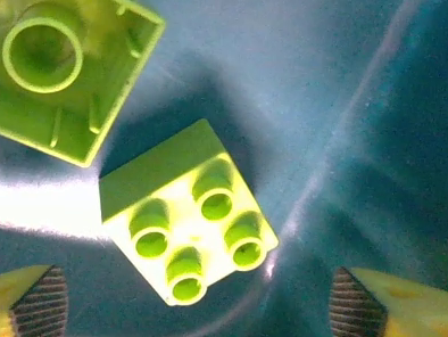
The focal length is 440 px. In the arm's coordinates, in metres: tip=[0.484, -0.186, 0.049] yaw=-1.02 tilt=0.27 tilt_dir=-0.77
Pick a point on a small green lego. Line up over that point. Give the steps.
Small green lego: at (181, 212)
Going straight down, the gripper lands at: (186, 258)
Gap right in the image ≈ 0.000 m
Gap up in the image ≈ 0.011 m
Image right, in the arm's axes = (cos(yaw), sin(yaw)) = (cos(-1.02), sin(-1.02)) = (0.523, -0.852)
Image up, in the arm's axes = (-sin(yaw), cos(yaw)) = (0.852, 0.523)
Move = gap right * image right + gap up * image up = 0.000 * (0.523, -0.852) + 0.011 * (0.852, 0.523) = (0.009, 0.006) m
Target = tip + move = (0.484, -0.186) + (0.009, 0.006) = (0.493, -0.180) m
Distance to move = sqrt(0.009^2 + 0.006^2) = 0.011 m
Already lined up (within 0.02 m)? 0.011 < 0.02, so yes
